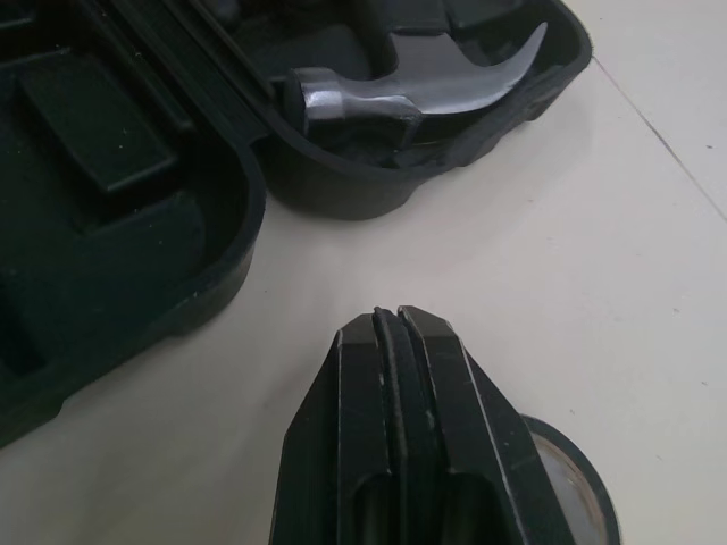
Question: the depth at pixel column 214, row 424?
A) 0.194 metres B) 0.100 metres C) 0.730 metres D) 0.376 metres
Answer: B)

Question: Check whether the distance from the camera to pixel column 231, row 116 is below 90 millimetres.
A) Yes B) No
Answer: B)

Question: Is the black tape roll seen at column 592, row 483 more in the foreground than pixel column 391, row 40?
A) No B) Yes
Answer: B)

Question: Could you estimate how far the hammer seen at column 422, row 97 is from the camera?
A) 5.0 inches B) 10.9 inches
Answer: A)

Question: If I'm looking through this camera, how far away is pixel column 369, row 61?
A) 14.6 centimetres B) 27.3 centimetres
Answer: A)

